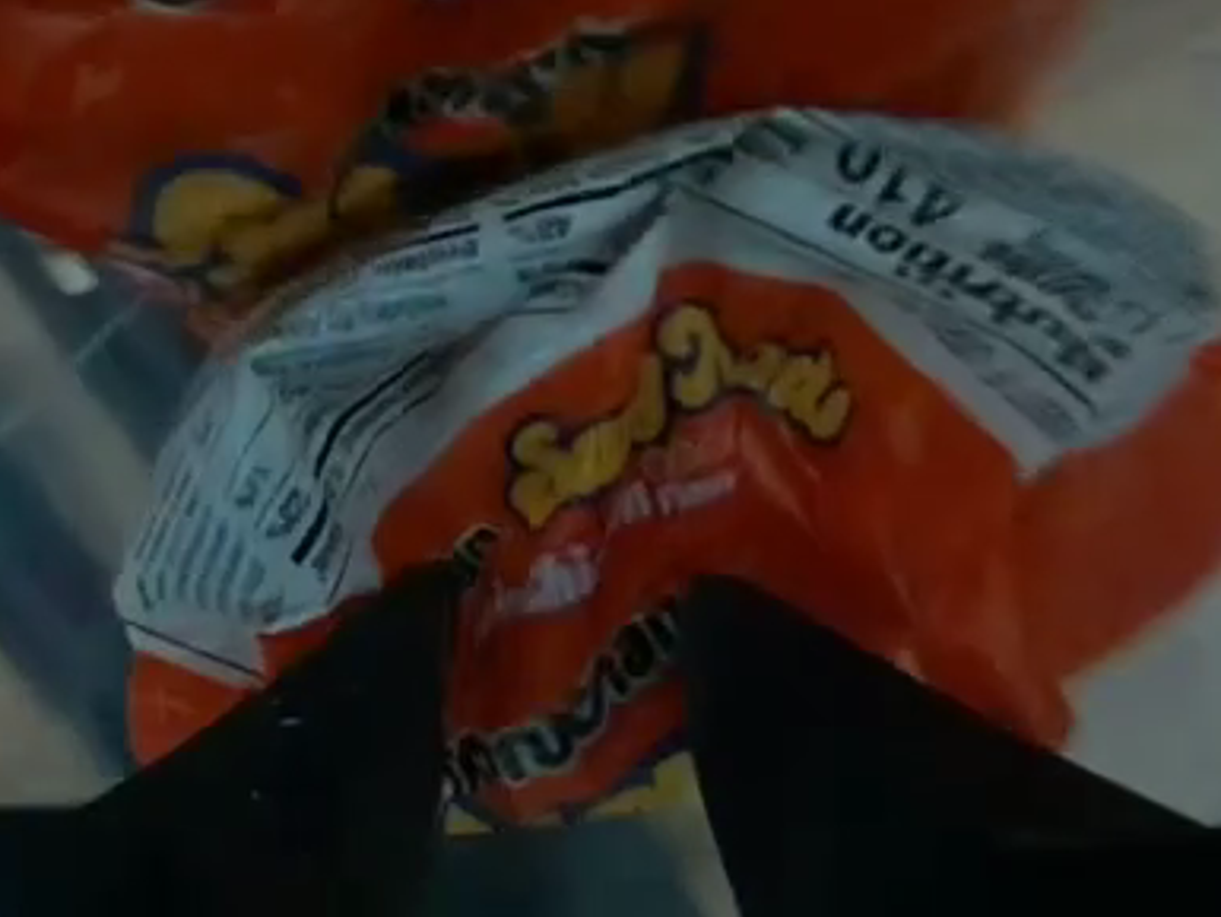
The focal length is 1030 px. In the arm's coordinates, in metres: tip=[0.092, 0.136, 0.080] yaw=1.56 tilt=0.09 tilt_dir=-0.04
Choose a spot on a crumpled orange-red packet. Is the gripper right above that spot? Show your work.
Crumpled orange-red packet: at (734, 468)
Going straight down, the gripper lands at: (580, 623)
Offset right in the image ≈ 0.016 m
Offset up in the image ≈ 0.014 m
Image right, in the arm's axes = (cos(yaw), sin(yaw)) = (cos(1.56), sin(1.56)) = (0.011, 1.000)
Image up, in the arm's axes = (-sin(yaw), cos(yaw)) = (-1.000, 0.011)
Move = offset right * image right + offset up * image up = 0.016 * (0.011, 1.000) + 0.014 * (-1.000, 0.011) = (-0.014, 0.016) m
Target = tip + move = (0.092, 0.136) + (-0.014, 0.016) = (0.078, 0.152) m
Distance to move = sqrt((-0.014)^2 + 0.016^2) = 0.021 m
Lined up (within 0.02 m)? 0.021 >= 0.02, so no
